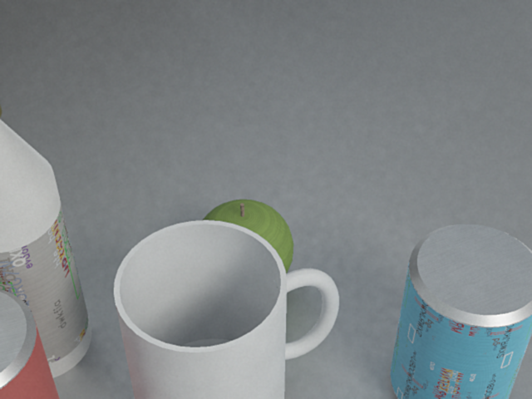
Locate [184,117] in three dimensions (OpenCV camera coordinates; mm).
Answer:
(-71, -71, 724)

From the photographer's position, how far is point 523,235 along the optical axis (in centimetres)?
62.0

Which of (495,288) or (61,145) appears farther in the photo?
(61,145)

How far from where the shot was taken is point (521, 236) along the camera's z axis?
0.620 m

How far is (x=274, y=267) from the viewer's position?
45.9 centimetres

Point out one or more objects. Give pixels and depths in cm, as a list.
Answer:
- can (463, 315): 42.9 cm

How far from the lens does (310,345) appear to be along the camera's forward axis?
51.0 centimetres

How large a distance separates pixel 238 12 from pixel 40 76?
212 millimetres

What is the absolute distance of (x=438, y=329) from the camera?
17.43 inches

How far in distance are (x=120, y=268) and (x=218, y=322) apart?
0.107 m

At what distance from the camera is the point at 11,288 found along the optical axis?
466 mm

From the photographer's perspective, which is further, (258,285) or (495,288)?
(258,285)

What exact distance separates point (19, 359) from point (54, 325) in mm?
91

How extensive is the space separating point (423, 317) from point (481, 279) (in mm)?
37

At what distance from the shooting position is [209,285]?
1.675 ft

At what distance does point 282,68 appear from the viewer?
77.7 centimetres

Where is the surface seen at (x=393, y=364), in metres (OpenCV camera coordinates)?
(0.079, 0.102, 0.512)

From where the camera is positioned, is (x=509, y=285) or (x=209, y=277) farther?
(x=209, y=277)
